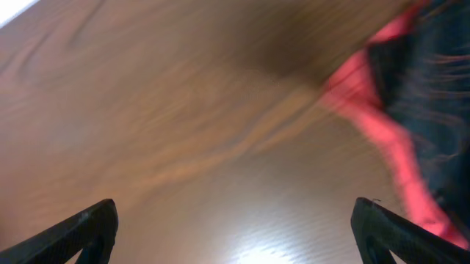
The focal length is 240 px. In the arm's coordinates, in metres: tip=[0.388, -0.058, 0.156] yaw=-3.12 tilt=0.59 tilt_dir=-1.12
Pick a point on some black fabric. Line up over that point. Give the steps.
Black fabric: at (420, 61)
Spot straight below the gripper: (275, 179)
Gap right in the picture ~ 0.135 m
Gap up in the picture ~ 0.112 m
Picture right, in the arm's axes = (cos(yaw), sin(yaw)) = (cos(-3.12), sin(-3.12)) = (-1.000, -0.022)
Picture up, in the arm's axes = (-sin(yaw), cos(yaw)) = (0.022, -1.000)
Move = gap right * picture right + gap up * picture up = 0.135 * (-1.000, -0.022) + 0.112 * (0.022, -1.000) = (-0.133, -0.115) m
New position = tip + move = (0.388, -0.058) + (-0.133, -0.115) = (0.255, -0.173) m
Length of the move = sqrt((-0.133)**2 + (-0.115)**2) = 0.176 m
Lined up before the move (within 0.02 m)? 0.176 >= 0.02, so no
